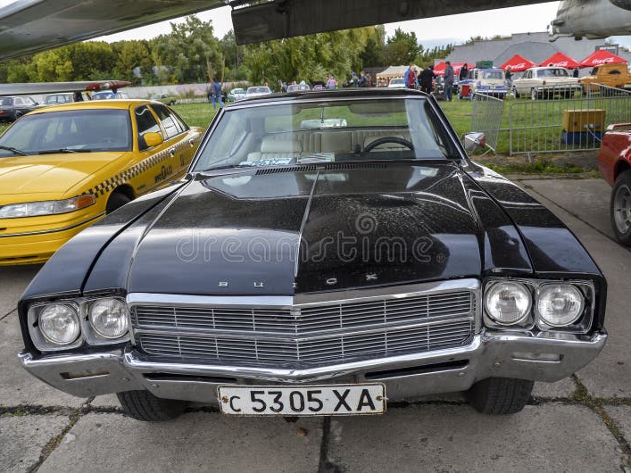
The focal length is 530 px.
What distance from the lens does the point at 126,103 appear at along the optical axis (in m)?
6.27

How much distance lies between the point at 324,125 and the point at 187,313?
195cm

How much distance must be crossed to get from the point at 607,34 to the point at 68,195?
7.67m

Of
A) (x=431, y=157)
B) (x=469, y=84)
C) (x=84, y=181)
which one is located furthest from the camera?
(x=469, y=84)

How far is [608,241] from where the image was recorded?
529cm

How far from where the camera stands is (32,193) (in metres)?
4.63

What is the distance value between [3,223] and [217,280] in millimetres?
3404

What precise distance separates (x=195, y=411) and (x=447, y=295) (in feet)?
5.08

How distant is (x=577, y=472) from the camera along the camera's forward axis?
2.23m

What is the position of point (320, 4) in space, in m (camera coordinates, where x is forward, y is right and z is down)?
(9.14, 0.09, -3.97)

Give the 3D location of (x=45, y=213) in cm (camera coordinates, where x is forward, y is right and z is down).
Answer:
(459, -233, -20)

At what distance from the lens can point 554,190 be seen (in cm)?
747

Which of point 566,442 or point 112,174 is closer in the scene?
point 566,442

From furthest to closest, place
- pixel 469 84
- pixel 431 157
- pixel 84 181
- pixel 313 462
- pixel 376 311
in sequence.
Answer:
pixel 469 84, pixel 84 181, pixel 431 157, pixel 313 462, pixel 376 311

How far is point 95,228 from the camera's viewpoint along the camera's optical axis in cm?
267

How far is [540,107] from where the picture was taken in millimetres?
10518

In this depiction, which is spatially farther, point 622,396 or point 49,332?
point 622,396

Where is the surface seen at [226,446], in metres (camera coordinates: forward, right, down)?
(2.52, -0.42, 0.99)

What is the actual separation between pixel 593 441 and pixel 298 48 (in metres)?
34.8

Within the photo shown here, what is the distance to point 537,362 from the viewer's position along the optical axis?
211 centimetres

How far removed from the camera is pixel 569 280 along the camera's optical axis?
2.08 metres

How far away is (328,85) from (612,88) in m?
25.2

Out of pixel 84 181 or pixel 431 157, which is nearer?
pixel 431 157
